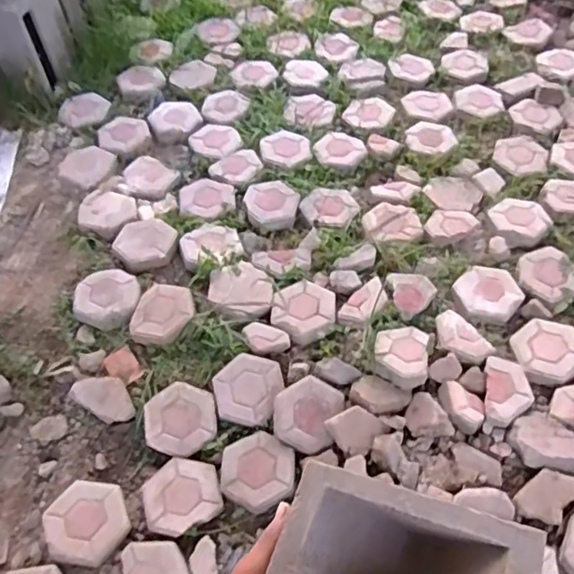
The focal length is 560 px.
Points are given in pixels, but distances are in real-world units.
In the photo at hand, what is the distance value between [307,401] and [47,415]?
0.77 metres

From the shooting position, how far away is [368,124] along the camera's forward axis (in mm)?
2329

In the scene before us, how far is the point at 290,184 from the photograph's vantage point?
2.15 meters

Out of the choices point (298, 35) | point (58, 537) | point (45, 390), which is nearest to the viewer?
point (58, 537)

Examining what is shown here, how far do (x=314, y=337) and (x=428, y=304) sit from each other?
0.38 meters

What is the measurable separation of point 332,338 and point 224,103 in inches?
50.13

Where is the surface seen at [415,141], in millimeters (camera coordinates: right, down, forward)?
(503, -563, 2212)

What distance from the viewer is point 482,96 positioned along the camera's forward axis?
2.36 m

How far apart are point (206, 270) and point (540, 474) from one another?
1153 mm

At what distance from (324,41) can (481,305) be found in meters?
1.58

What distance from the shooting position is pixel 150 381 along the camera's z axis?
1.68 metres

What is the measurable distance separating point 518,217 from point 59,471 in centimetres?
167.8

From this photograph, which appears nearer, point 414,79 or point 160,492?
point 160,492

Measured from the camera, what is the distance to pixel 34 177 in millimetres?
2309

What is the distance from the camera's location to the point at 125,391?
1.65 m

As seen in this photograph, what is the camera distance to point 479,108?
2316 mm

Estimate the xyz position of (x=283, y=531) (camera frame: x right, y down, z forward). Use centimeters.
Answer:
(-0.2, 20.2, 45.2)

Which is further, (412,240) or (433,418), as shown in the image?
(412,240)

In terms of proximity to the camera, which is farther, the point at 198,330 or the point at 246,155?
the point at 246,155

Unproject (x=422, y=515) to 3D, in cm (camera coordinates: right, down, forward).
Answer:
(11.0, 18.6, 44.0)

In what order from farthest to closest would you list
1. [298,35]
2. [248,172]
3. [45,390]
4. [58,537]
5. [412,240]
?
[298,35], [248,172], [412,240], [45,390], [58,537]

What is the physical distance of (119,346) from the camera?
5.657 feet

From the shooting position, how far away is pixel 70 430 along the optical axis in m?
1.61
